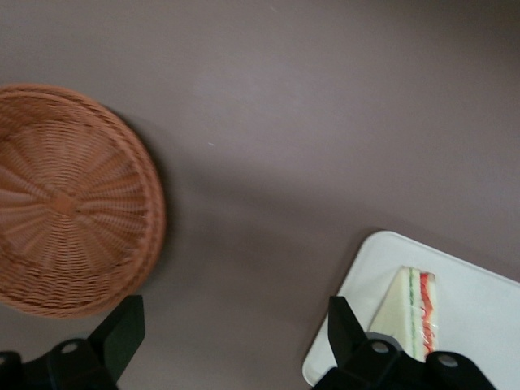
Query: Along the approach vector, what's the offset from the TCP to the round reddish-brown wicker basket located at <84, 221>?
Result: 26 centimetres
Query: Please say if the round reddish-brown wicker basket located at <84, 221> is on the left or right of the tool.
Result: left
